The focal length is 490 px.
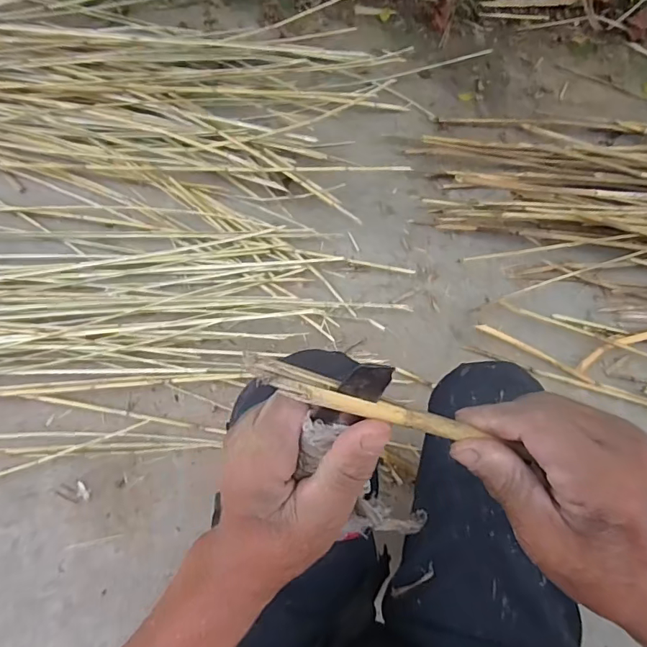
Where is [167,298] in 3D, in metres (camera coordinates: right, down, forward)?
(-0.286, -0.051, 0.945)

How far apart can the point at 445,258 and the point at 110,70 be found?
0.902m

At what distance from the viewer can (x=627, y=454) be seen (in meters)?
0.211

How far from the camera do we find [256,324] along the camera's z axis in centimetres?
96.4

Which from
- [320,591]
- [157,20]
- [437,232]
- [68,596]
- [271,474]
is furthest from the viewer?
[157,20]

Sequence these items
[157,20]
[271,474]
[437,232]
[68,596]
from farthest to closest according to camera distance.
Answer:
[157,20] > [437,232] > [68,596] > [271,474]

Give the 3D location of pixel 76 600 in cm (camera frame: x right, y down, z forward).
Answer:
(-38.9, 44.1, 85.2)

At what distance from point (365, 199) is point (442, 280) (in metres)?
0.251

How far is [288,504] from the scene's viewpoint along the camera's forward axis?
24.5cm

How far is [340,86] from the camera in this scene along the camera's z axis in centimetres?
113.8

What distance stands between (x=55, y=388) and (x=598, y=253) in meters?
1.050

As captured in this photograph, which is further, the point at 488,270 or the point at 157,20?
the point at 157,20

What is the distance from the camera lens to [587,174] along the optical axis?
0.966m

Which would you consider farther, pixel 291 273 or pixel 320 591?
pixel 291 273

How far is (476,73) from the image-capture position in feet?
3.763

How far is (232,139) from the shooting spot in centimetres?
104.3

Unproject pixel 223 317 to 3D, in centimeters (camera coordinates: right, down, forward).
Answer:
(-17.6, -1.5, 90.7)

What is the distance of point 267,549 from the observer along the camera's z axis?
249 millimetres

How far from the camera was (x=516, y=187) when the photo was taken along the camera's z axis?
0.876 metres

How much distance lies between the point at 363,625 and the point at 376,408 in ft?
1.014

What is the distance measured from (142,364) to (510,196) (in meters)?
0.787

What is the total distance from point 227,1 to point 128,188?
2.017 ft
